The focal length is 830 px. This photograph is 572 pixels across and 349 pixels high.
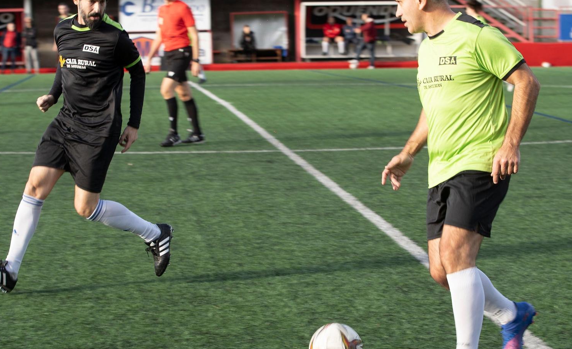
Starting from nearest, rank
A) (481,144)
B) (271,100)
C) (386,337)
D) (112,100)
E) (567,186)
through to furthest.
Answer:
(481,144)
(386,337)
(112,100)
(567,186)
(271,100)

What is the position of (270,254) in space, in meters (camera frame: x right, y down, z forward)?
(-0.10, 0.54, 5.60)

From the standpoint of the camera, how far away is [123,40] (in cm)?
478

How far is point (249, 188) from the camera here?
25.9 feet

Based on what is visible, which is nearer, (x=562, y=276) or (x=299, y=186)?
(x=562, y=276)

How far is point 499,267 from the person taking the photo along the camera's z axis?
5.23 meters

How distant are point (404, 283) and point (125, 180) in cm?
426

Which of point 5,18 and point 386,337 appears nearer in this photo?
point 386,337

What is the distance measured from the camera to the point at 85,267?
5.31 m

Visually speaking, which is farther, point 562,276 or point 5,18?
point 5,18

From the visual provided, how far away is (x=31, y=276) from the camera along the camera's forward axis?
5128 millimetres

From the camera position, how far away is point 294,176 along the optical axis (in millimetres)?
8492

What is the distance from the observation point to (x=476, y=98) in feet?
11.4

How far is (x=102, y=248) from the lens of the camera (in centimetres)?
578

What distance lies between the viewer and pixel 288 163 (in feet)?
30.4

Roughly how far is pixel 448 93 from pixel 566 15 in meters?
30.9

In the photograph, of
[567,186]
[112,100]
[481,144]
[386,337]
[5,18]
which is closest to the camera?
[481,144]

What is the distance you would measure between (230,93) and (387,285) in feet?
45.5

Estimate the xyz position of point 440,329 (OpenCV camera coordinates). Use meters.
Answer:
(0.77, 0.78, 4.15)

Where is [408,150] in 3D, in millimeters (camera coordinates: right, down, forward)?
(565, -113, 3836)

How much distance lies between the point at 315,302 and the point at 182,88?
635 cm

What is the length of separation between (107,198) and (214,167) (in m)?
1.77

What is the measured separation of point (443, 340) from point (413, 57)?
30165mm
